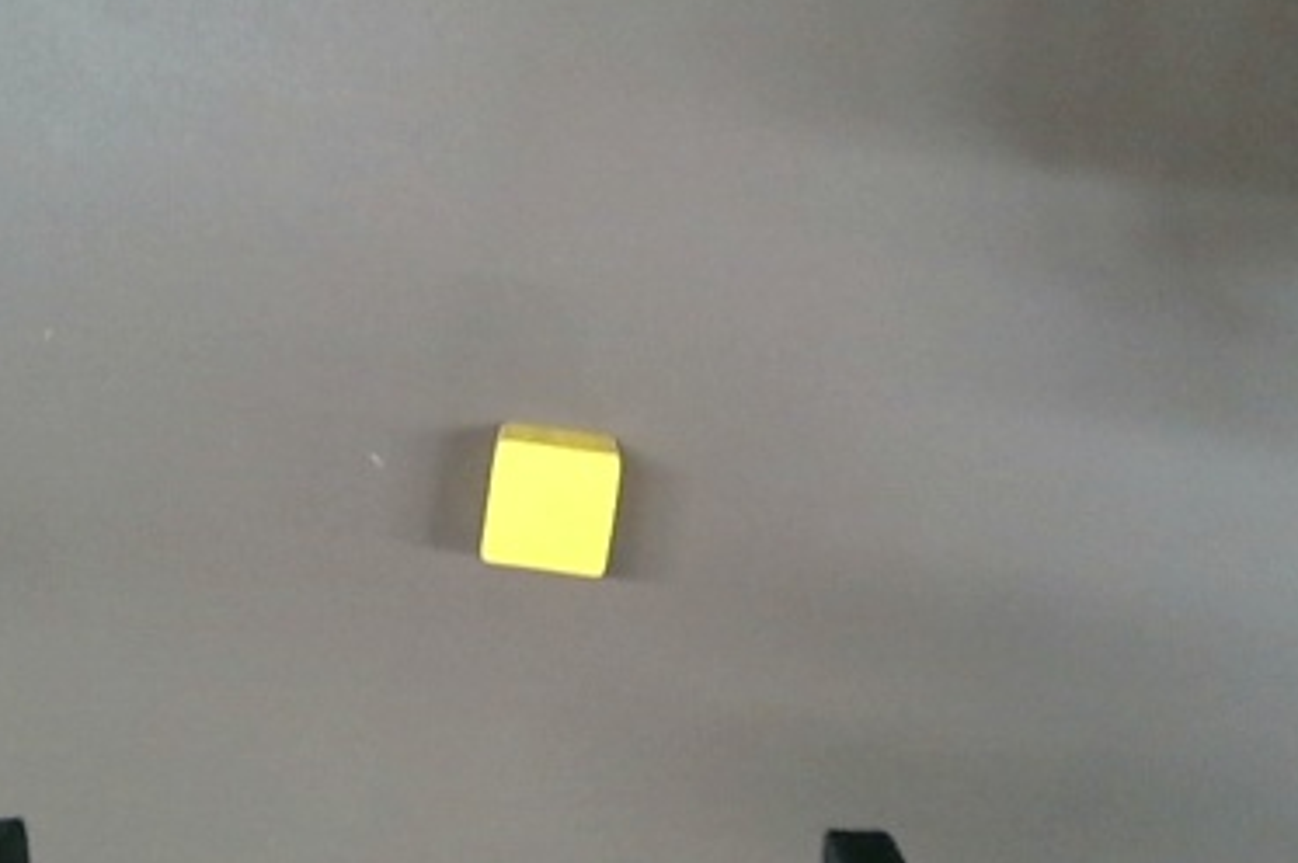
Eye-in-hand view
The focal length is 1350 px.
### Find the true width of the yellow block. (in mm) Roughly is fine.
About 50 millimetres across.

